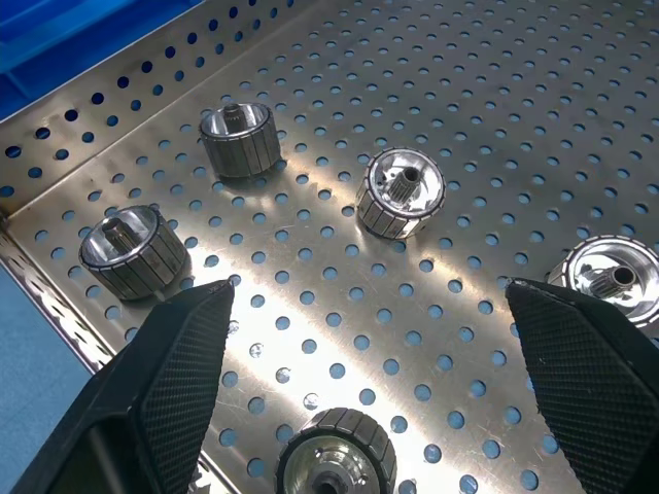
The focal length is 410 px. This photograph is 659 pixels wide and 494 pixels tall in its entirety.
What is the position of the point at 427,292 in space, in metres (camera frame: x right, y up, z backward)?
(0.049, -0.022, -0.190)

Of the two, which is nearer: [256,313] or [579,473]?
[579,473]

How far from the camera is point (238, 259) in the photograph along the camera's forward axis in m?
0.200

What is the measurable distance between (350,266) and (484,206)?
0.078 meters

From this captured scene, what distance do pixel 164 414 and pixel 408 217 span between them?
13.9 centimetres

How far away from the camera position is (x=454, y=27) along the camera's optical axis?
0.280 metres

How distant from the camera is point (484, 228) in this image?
20.5cm

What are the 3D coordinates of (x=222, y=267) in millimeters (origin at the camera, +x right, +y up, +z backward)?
(-49, -10, -197)

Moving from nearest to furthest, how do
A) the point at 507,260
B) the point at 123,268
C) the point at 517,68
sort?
the point at 123,268 → the point at 507,260 → the point at 517,68

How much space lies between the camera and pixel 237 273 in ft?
0.644

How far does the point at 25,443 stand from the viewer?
5.84 inches

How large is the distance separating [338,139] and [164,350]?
18.9 cm

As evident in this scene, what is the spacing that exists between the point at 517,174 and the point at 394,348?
0.119m

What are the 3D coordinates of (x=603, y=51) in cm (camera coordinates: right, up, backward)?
(18.5, 12.8, -26.5)

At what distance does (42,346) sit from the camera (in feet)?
0.553

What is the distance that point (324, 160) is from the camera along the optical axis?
0.754ft

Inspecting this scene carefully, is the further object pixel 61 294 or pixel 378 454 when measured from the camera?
pixel 61 294

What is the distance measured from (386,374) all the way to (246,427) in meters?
0.062

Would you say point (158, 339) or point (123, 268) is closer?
point (158, 339)

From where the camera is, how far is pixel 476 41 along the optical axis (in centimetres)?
27.3

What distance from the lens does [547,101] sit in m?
0.244

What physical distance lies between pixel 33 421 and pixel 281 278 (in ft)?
0.368

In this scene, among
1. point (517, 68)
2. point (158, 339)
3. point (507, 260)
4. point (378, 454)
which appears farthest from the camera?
point (517, 68)
